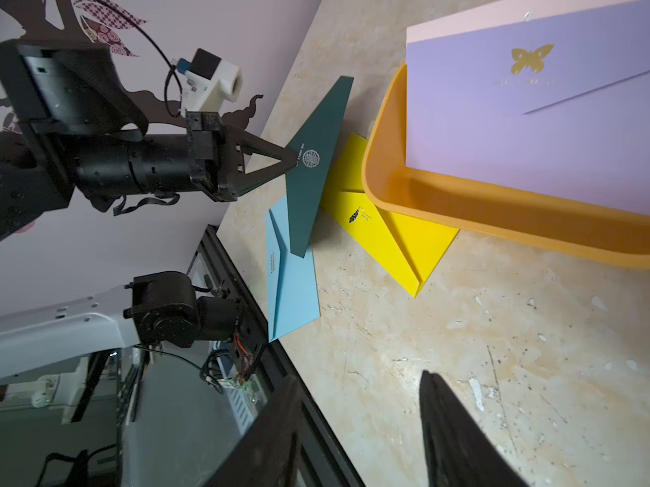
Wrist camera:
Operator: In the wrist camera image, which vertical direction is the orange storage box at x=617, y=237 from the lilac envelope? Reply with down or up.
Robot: Down.
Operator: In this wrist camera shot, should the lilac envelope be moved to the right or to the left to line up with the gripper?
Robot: Left.
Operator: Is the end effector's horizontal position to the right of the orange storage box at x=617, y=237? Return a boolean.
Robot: False
